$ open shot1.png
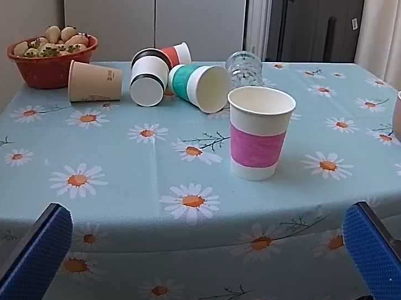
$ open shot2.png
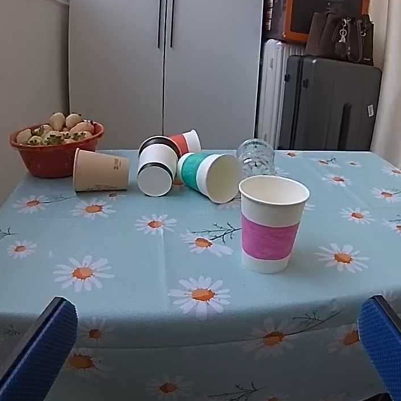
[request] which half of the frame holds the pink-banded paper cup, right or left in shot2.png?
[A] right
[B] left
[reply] [A] right
